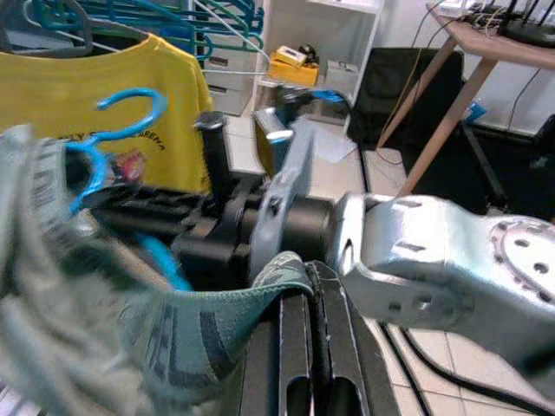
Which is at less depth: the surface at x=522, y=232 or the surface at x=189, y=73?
the surface at x=522, y=232
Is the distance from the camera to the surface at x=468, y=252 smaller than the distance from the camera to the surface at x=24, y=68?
yes
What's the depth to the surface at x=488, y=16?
48.2 in
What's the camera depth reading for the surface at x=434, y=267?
6.3 in
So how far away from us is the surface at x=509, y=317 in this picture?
6.3 in
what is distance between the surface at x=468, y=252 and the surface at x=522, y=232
1.4 in
